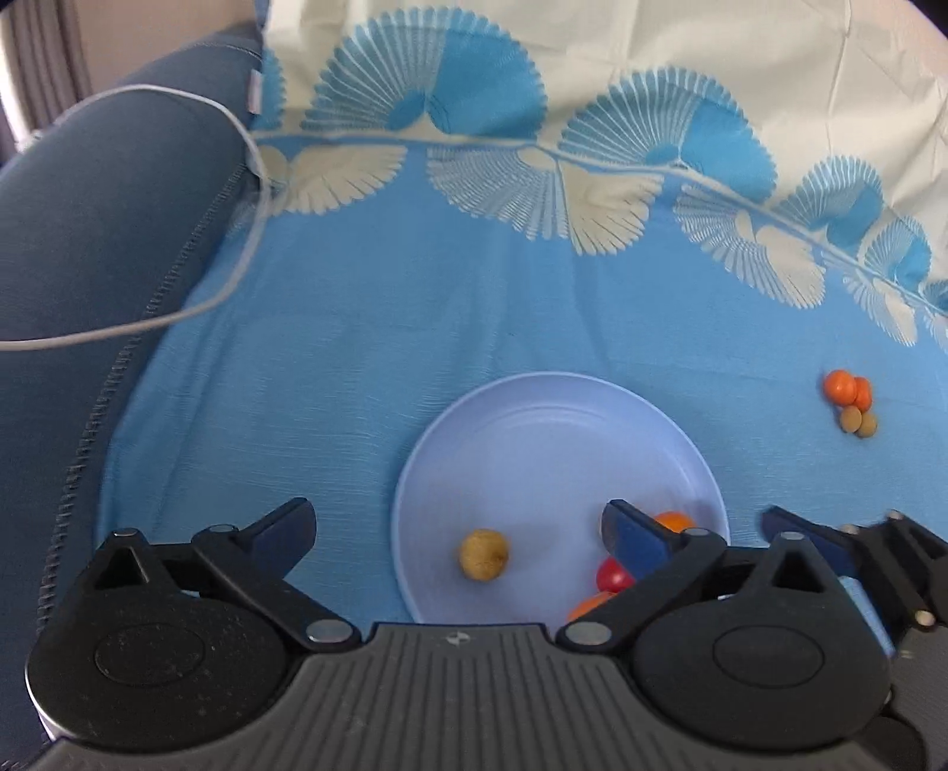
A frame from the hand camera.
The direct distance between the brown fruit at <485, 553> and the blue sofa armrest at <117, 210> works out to 30.1 cm.
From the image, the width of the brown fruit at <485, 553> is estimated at 2.5 cm.
